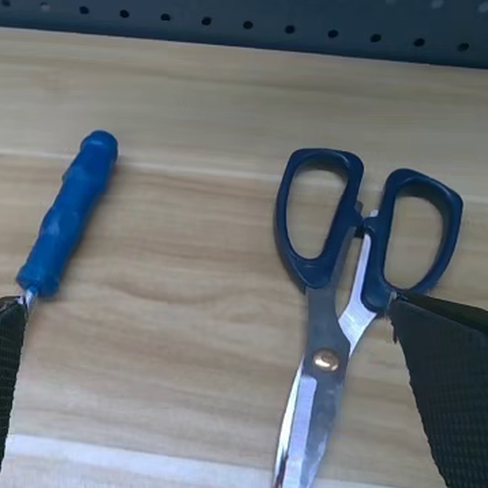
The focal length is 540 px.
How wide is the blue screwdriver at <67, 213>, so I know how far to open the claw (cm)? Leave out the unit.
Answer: 1.9
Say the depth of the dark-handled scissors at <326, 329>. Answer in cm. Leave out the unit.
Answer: 23.3
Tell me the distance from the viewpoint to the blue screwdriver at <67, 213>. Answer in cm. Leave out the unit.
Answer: 25.6
